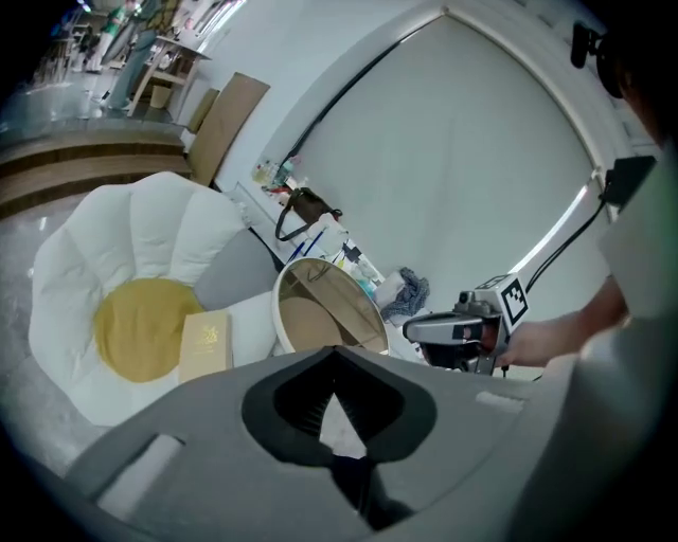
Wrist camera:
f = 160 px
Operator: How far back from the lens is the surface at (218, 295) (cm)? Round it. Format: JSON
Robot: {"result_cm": 51}
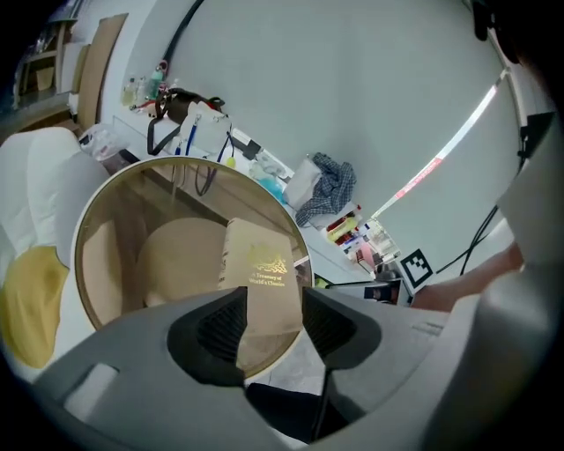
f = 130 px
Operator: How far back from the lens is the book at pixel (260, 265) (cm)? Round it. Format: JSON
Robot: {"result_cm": 25}
